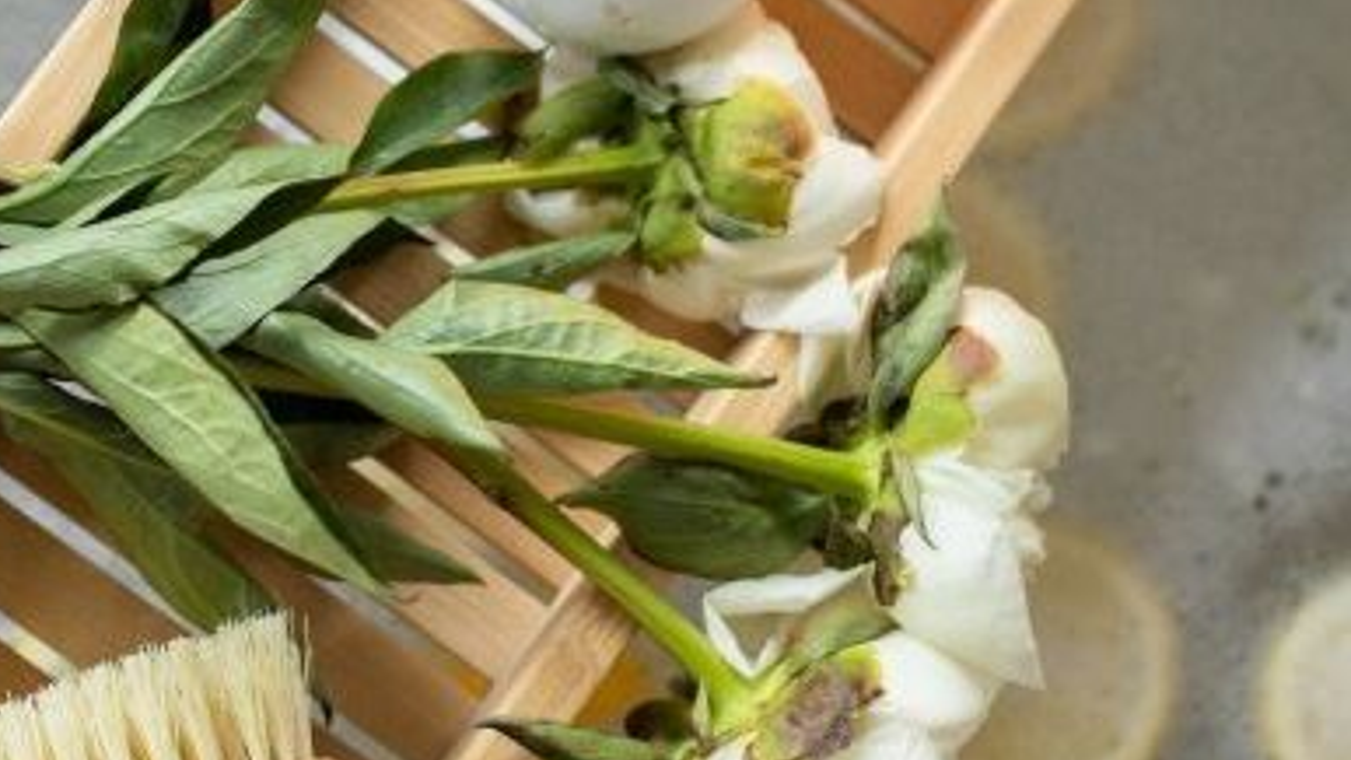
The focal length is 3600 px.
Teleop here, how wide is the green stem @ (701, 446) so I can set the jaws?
0.006 metres

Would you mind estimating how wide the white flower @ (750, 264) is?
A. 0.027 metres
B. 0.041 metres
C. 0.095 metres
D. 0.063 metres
D. 0.063 metres

